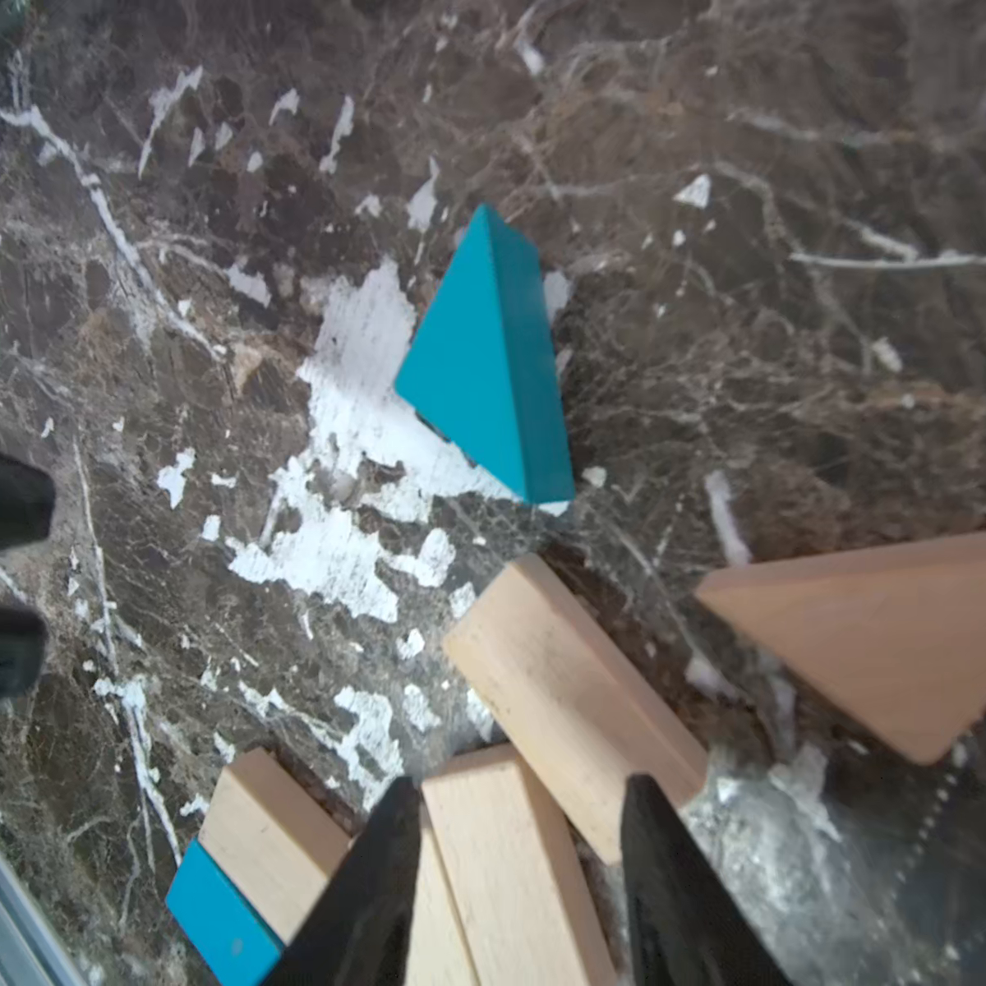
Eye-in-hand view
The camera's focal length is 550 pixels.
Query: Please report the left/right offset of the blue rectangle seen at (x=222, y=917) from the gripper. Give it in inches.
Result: Something like 3.7in to the left.
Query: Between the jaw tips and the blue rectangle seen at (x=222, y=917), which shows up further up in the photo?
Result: The jaw tips are further up in the photo.
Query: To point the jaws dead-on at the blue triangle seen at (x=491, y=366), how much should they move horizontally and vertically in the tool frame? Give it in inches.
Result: The alignment correction needed for the blue triangle seen at (x=491, y=366) in the end effector's frame is 0.2in to the left and 2.4in up.
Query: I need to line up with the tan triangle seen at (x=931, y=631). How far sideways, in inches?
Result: Roughly 2.4in to the right for the tan triangle seen at (x=931, y=631).
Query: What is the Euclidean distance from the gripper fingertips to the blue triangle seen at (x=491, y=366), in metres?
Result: Something like 0.076m.
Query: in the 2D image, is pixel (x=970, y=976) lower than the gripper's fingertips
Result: Yes.
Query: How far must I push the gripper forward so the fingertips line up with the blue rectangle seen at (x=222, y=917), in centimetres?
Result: Roughly 3.6cm ahead of the tips.
